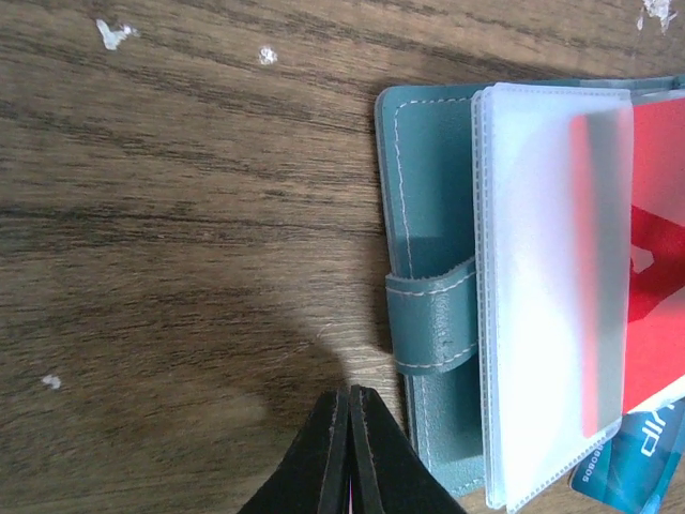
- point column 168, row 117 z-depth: 7.7cm.
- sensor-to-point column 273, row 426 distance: 9.3cm.
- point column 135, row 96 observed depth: 7.5cm.
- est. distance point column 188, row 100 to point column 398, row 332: 6.3cm.
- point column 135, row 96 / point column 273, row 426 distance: 7.2cm.
